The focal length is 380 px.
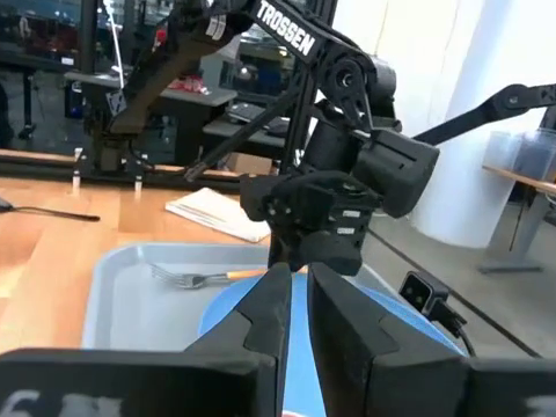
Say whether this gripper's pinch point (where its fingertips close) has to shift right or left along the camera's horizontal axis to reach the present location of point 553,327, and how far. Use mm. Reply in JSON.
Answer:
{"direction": "right", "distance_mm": 1659}

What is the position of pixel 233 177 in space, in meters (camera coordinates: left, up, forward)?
(0.104, 0.070, 0.858)

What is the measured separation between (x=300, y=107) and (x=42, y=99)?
304.0 cm

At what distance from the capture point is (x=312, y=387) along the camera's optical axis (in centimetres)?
34.1

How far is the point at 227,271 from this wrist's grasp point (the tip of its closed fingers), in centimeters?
40.6

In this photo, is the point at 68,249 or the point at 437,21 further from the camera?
the point at 437,21

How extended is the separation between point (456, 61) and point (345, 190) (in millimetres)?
3331

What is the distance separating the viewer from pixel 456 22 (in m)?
3.13

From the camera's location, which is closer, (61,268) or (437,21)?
(61,268)

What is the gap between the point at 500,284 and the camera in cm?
277.0

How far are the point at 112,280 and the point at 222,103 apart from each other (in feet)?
3.25

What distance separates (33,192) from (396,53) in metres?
3.16

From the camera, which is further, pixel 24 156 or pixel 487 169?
pixel 487 169

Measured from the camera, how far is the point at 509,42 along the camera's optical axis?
9.370 feet

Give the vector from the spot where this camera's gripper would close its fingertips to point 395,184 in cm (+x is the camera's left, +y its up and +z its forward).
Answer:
(-10.9, 4.3, 26.3)

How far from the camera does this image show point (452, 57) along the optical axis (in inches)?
125.07

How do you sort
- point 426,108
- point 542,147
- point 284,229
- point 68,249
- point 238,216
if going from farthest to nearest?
point 426,108 → point 542,147 → point 238,216 → point 68,249 → point 284,229

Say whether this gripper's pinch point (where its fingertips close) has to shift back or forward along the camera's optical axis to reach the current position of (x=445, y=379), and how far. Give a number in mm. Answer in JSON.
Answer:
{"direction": "back", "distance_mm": 71}

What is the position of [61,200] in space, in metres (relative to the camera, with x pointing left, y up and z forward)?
(0.368, 0.013, 0.619)

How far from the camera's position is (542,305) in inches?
101.07

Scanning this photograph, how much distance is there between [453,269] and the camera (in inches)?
113.59

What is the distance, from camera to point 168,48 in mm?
534

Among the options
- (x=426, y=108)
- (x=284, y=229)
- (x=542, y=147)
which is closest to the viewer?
(x=284, y=229)

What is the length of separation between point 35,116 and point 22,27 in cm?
67.7

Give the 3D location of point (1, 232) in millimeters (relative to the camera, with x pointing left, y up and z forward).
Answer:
(372, -32, 483)

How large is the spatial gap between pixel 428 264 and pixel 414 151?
271.7 centimetres

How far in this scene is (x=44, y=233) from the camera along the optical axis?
1.651ft
